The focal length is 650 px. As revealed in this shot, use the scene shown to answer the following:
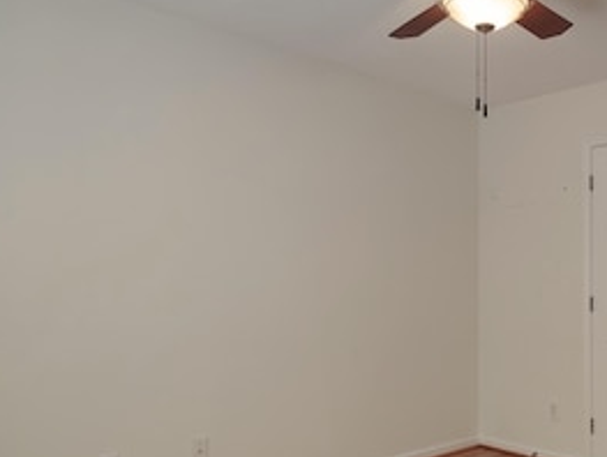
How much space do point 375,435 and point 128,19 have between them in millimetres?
2571

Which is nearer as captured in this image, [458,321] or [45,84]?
[45,84]

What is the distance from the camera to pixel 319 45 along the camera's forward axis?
362 cm

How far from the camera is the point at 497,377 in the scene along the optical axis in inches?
170

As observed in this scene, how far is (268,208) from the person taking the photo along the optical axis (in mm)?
3661

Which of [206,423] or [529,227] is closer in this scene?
[206,423]

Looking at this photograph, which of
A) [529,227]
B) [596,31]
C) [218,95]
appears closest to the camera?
[596,31]

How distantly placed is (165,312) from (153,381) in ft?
1.07

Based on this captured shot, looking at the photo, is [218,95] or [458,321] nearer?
[218,95]

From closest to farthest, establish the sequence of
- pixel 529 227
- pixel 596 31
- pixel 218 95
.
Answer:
pixel 596 31
pixel 218 95
pixel 529 227

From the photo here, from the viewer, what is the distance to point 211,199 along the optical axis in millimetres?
3492

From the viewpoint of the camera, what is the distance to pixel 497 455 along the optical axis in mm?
4095

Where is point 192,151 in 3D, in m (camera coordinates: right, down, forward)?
(-0.49, -0.36, 3.46)

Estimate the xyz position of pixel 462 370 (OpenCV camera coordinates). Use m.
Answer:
(1.12, 1.00, 4.37)

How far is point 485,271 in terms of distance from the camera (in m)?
4.48

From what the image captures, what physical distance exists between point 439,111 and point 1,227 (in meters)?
2.64

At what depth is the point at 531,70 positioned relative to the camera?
3.68 m

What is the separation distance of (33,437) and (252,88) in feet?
6.29

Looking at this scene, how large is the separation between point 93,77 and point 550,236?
2703mm

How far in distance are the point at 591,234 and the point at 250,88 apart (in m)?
2.15

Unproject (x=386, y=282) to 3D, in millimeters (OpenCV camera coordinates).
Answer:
(545, 345, 4063)

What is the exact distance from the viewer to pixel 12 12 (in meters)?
3.09

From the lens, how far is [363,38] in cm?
344
